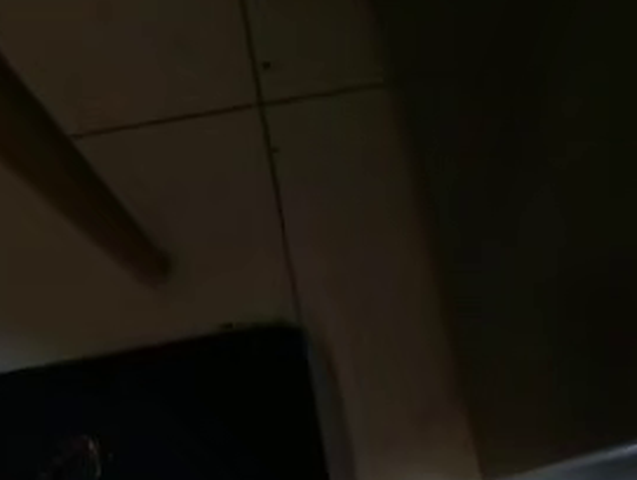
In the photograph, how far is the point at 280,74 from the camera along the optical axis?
766mm

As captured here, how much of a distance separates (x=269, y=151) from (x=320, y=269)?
0.102 metres

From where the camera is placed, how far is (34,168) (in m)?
0.510

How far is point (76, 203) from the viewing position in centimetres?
57.0

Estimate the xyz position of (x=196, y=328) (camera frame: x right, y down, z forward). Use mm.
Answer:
(-91, 66, 700)

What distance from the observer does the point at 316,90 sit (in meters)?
0.761

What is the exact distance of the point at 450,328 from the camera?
2.295 feet

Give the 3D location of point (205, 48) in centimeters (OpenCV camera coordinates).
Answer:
(-9.0, -15.1, 77.3)

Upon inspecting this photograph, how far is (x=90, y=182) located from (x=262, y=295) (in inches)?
6.98

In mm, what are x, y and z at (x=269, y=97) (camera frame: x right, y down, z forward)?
(-39, -110, 759)

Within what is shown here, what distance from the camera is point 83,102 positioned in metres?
0.758

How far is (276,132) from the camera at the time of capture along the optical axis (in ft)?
2.458

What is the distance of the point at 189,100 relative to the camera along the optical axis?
2.488ft

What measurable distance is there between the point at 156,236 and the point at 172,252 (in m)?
0.018

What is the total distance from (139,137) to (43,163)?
0.242 metres

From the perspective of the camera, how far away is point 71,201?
1.851 feet

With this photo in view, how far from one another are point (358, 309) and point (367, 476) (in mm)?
124

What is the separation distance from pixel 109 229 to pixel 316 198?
17.8 cm
